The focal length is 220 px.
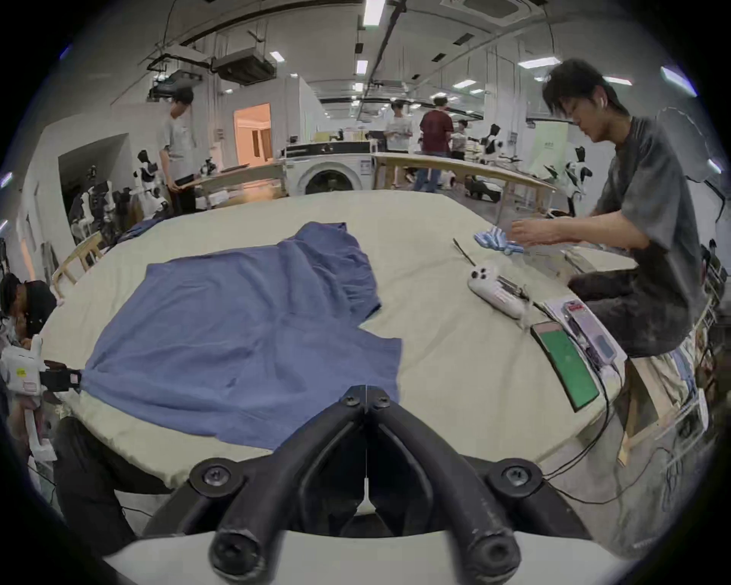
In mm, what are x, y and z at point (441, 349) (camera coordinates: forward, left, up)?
(273, -102, -76)

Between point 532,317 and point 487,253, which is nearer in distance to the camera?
point 532,317

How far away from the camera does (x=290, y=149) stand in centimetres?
118.6

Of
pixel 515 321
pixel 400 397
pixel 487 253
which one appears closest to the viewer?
pixel 400 397

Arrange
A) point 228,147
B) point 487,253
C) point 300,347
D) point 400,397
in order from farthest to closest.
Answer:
1. point 228,147
2. point 487,253
3. point 300,347
4. point 400,397

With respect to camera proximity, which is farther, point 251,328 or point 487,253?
point 487,253

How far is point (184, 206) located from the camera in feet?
4.48

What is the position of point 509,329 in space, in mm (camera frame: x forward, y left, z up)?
(297, -233, -59)

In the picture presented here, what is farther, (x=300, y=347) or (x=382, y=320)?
(x=382, y=320)

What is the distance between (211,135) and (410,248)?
21.709 ft

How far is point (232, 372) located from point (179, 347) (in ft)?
0.40

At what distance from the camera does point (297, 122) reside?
4480 millimetres

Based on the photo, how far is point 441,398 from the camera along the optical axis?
219 mm

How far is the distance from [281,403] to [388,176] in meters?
1.56

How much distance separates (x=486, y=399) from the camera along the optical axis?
211 mm

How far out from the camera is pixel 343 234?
47.7 centimetres

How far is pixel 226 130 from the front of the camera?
413.2cm

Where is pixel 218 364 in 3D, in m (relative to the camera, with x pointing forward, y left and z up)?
(0.237, 0.196, -0.095)

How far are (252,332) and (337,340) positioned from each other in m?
0.13

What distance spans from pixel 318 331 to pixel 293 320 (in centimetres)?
4.4

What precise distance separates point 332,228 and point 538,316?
0.47 m

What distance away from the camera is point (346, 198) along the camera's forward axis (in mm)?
914

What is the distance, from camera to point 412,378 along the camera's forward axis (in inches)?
9.50
